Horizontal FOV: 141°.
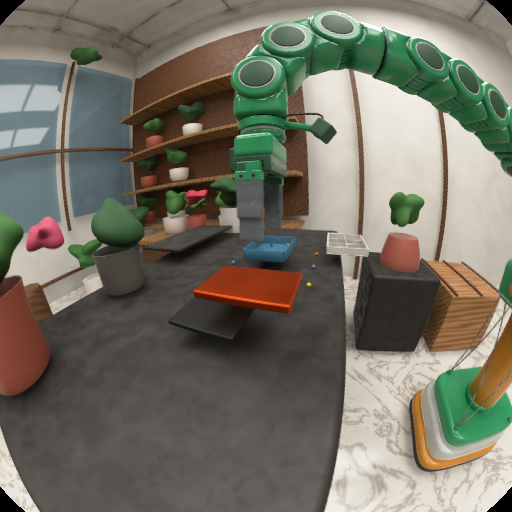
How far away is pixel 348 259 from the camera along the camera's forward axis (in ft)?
7.159

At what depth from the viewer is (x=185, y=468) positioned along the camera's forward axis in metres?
0.130

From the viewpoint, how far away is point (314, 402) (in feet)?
0.714

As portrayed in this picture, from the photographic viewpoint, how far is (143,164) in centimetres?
230.4

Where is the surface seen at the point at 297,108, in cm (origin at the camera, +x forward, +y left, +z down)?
(167.7, -41.3, -146.7)

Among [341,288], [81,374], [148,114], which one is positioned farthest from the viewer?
[148,114]

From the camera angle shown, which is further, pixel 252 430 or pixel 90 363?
pixel 90 363

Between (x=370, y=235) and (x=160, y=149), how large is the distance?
2651 millimetres

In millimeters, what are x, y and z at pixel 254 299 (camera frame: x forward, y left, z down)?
(272, 2, 58)

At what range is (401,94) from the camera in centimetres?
134.5

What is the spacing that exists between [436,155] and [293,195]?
5.638 feet

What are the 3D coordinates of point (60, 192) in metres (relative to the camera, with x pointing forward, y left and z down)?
(1.745, 2.524, -0.820)

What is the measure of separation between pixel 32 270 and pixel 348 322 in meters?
3.441

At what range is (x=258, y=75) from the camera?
193 mm

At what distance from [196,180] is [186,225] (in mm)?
475

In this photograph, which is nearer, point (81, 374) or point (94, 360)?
point (81, 374)

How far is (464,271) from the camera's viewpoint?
3.514ft

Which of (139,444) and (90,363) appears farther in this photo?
(90,363)

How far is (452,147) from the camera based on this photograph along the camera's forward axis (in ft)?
4.301

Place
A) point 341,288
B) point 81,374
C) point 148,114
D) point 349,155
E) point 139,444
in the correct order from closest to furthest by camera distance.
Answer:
1. point 139,444
2. point 81,374
3. point 341,288
4. point 349,155
5. point 148,114

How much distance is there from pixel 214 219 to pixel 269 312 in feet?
7.618

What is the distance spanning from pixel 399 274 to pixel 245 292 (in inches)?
41.46

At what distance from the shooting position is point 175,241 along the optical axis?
32.96 inches
